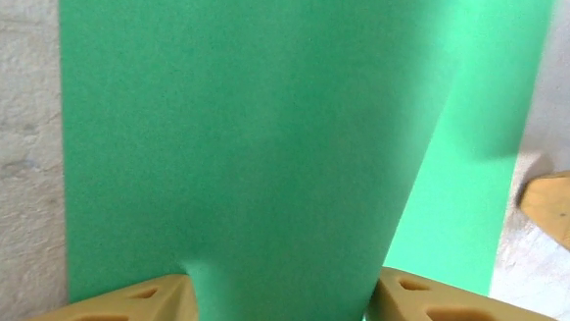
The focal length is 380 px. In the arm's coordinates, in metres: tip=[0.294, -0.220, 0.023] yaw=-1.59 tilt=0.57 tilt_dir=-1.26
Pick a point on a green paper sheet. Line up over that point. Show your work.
Green paper sheet: pixel (261, 65)
Where the gripper would land: (273, 285)
Error right in the picture ≈ -0.001 m
Error up in the picture ≈ 0.053 m
Picture right, in the arm's axes = (cos(yaw), sin(yaw)) = (cos(-1.59), sin(-1.59)) = (-0.019, -1.000)
Picture up, in the arm's axes = (-sin(yaw), cos(yaw)) = (1.000, -0.019)
Move = error right × picture right + error up × picture up = -0.001 × (-0.019, -1.000) + 0.053 × (1.000, -0.019) = (0.053, 0.000) m
Goal = tip + move = (0.294, -0.220) + (0.053, 0.000) = (0.347, -0.220) m
Distance to move = √(0.053² + 0.000²) = 0.053 m
Lined up already (within 0.02 m)? 0.053 ≥ 0.02, so no
